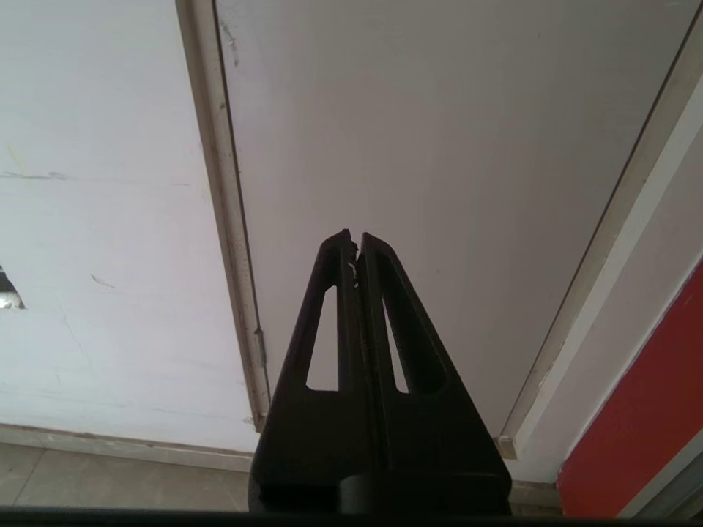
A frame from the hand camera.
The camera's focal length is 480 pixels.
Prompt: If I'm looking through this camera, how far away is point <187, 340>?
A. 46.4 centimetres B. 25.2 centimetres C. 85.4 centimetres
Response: C. 85.4 centimetres

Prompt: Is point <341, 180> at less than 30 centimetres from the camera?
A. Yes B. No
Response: B. No

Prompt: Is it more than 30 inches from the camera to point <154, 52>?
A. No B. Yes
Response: A. No

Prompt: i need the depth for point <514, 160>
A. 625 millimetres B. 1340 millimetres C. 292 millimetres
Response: A. 625 millimetres

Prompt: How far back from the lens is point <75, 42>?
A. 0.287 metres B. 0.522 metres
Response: B. 0.522 metres

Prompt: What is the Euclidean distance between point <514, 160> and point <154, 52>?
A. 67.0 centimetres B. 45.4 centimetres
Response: B. 45.4 centimetres

